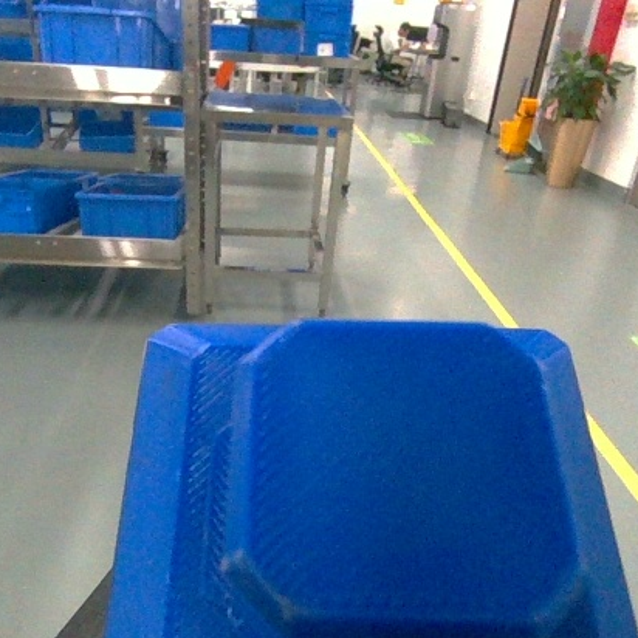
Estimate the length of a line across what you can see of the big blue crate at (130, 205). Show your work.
True size ≈ 36.2 cm
Edges: (79, 205), (185, 205)
Size in pixels = 185 - 79 = 106 px
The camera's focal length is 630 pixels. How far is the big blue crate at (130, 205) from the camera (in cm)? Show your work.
Depth = focal length · true size / size in pixels = 630 · 36.2 / 106 = 215.2 cm
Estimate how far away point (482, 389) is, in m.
0.066
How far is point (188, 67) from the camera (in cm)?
202.4
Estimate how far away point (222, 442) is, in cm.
6.8
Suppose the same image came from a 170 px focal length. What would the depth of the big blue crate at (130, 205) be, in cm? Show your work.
Depth = focal length · true size / size in pixels = 170 · 36.2 / 106 = 58.1 cm
